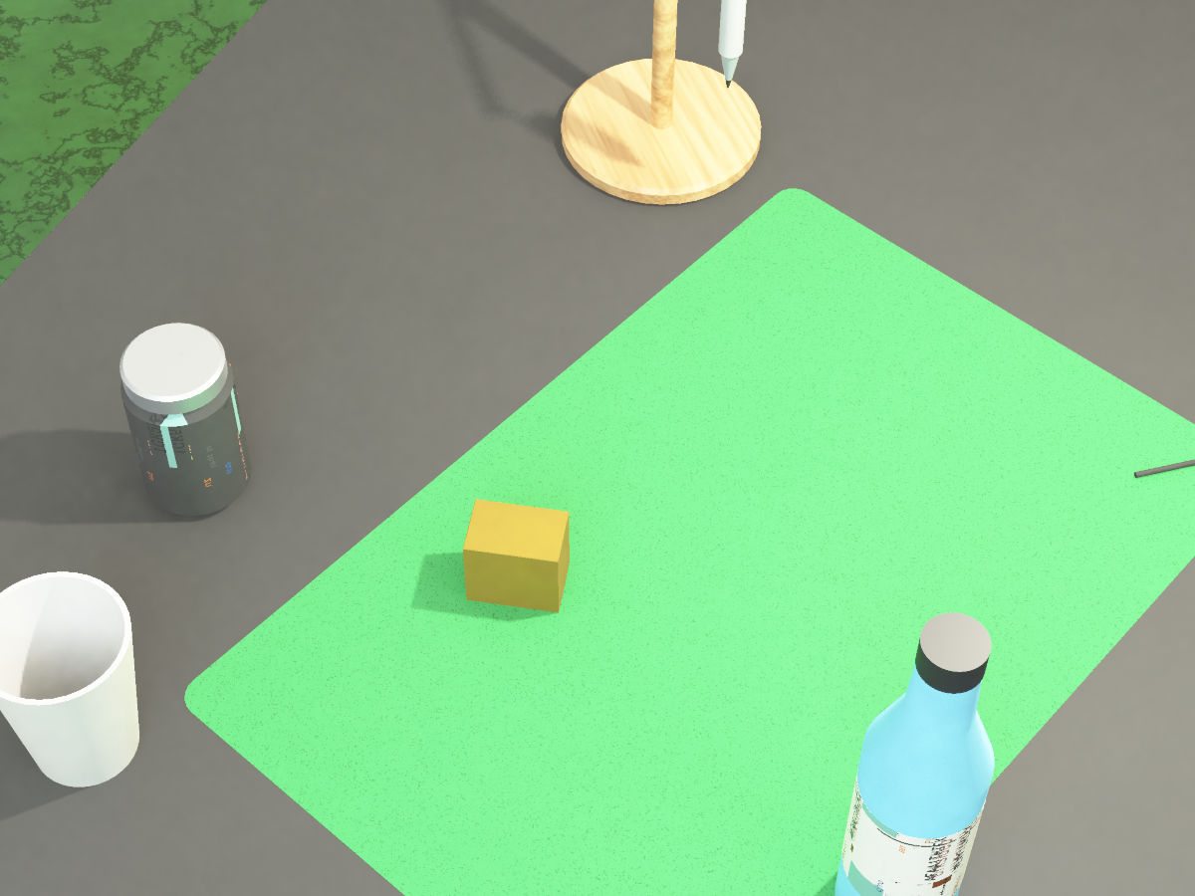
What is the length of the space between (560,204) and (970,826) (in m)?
0.562

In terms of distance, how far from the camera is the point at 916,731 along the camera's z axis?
3.081 ft

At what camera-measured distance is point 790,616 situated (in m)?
1.192

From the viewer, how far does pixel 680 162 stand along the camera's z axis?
4.588ft

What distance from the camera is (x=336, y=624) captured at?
118.7 cm

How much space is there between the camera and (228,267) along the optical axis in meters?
1.357

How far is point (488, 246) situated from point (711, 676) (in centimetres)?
35.0

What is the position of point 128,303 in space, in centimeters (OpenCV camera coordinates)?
(-29.2, -9.0, 133.8)

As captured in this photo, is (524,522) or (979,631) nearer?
(979,631)

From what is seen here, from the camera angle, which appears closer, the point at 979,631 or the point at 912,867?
the point at 979,631

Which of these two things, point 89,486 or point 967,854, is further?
point 89,486

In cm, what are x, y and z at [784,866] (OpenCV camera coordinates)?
(9.5, 21.3, 109.5)

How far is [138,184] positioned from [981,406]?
562mm

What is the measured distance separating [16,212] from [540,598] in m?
1.538

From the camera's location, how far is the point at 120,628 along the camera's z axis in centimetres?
108.8

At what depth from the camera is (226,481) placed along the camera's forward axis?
1.216 meters

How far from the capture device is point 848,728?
3.762 ft
